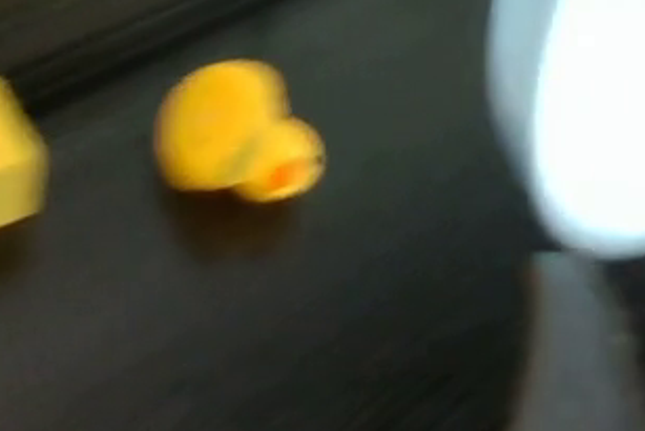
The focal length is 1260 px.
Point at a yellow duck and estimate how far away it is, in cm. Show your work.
Position in the image: (225, 133)
Edges: (239, 62), (239, 194)
Size in the image = 194 - 62 = 132 px
Actual size ≈ 4.7 cm
Distance = focal length × actual size / size in the image = 1260 × 4.7 / 132 = 44.9 cm
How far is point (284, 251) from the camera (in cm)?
44.7
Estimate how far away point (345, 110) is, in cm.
50.1
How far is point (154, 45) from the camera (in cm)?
49.5
